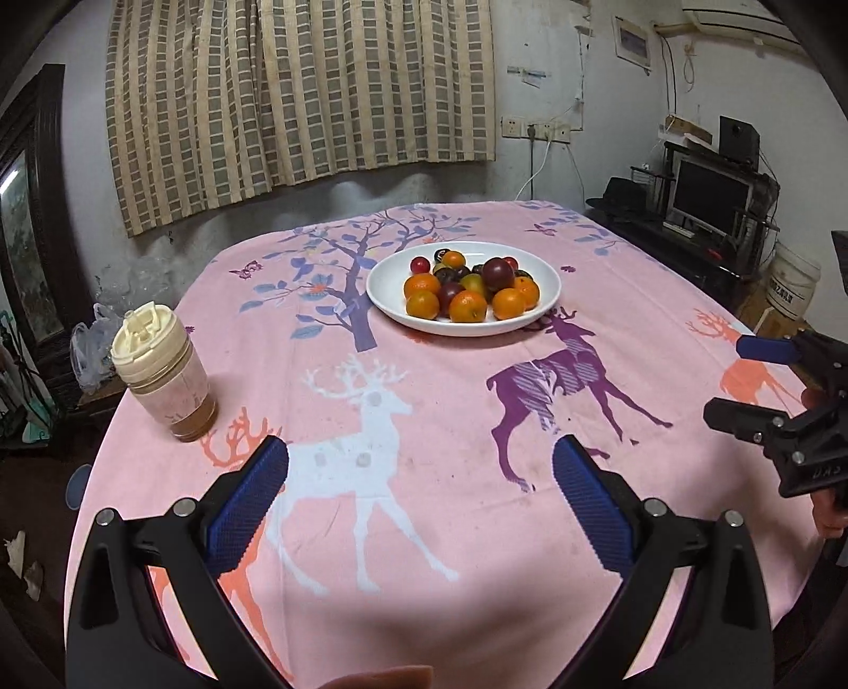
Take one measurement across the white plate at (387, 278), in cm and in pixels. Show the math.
Real size ≈ 24.7 cm
Edges: (366, 289), (561, 289)
Apparent size = 561 - 366 = 195 px
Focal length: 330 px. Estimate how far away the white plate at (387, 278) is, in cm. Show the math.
Depth = focal length · real size / apparent size = 330 · 24.7 / 195 = 41.8 cm
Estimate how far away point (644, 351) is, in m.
0.316
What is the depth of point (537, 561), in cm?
16.9
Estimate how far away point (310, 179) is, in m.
0.887
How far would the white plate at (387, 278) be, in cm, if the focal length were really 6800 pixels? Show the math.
Depth = focal length · real size / apparent size = 6800 · 24.7 / 195 = 861.3 cm
